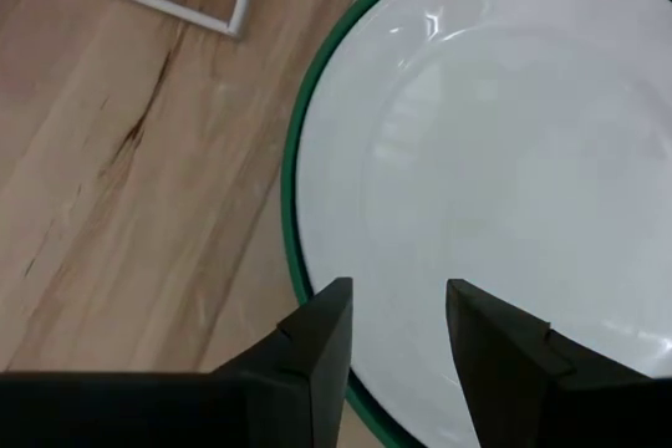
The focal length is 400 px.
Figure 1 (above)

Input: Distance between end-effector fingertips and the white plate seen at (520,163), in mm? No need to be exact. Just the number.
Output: 136
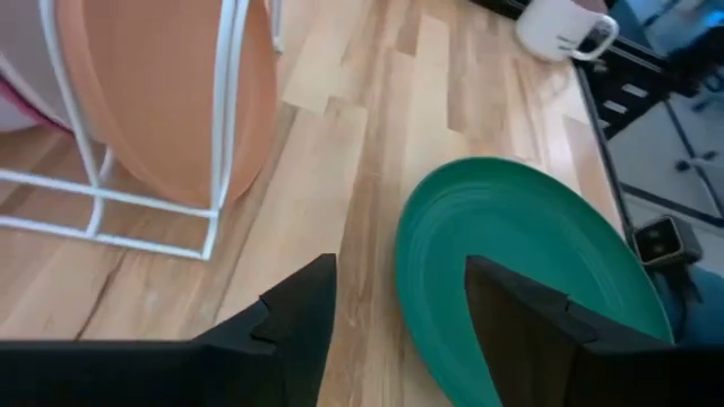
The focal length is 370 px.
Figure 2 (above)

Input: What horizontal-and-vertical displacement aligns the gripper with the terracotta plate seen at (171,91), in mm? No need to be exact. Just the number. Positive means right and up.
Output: (-125, 47)
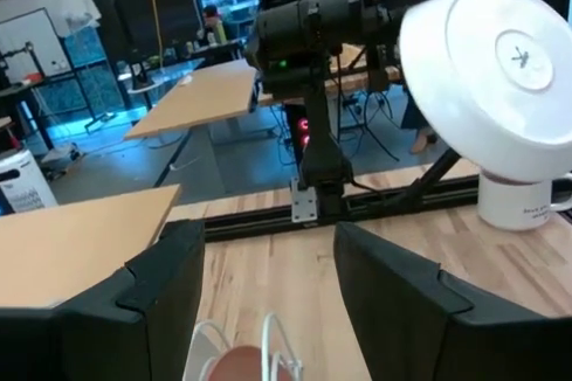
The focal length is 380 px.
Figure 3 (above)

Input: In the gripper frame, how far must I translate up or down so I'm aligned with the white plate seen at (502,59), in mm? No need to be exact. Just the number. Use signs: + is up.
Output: 38
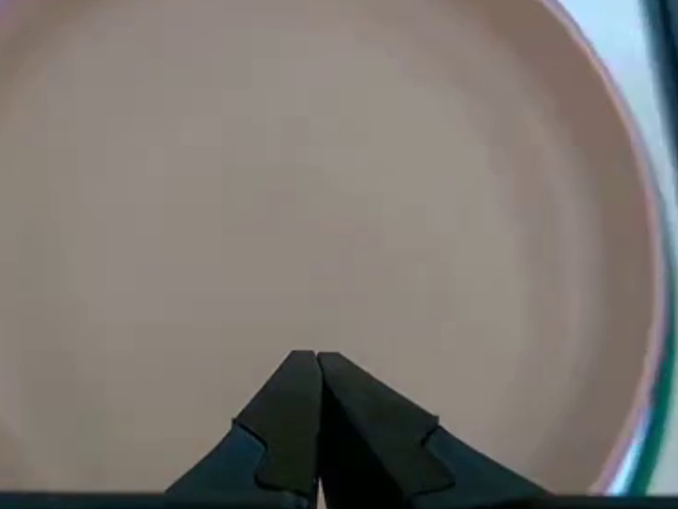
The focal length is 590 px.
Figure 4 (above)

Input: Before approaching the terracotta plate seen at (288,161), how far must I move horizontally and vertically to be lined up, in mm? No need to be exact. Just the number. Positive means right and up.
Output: (-2, 29)
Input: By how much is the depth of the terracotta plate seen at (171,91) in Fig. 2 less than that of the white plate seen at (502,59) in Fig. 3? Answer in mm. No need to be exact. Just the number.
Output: 118
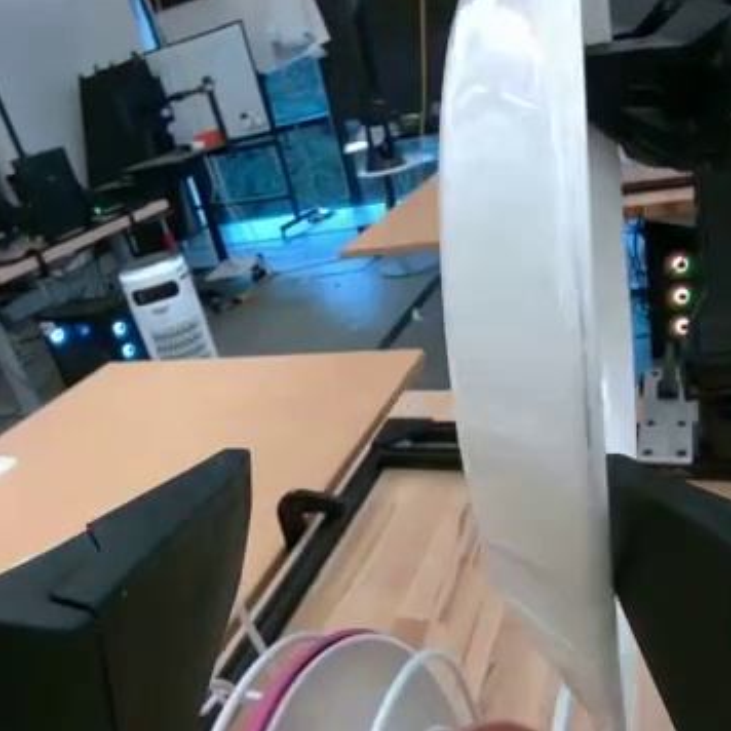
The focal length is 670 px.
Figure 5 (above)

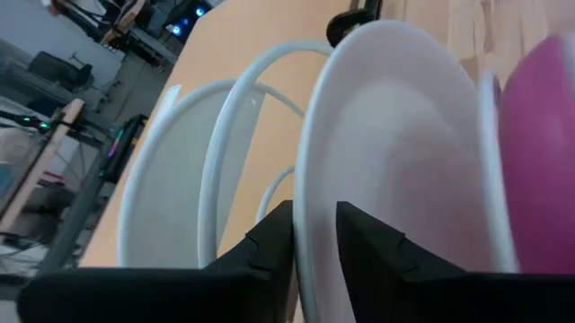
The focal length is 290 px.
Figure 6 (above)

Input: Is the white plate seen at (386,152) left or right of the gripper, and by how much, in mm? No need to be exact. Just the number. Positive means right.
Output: 43
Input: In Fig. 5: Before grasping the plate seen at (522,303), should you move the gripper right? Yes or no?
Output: Yes.
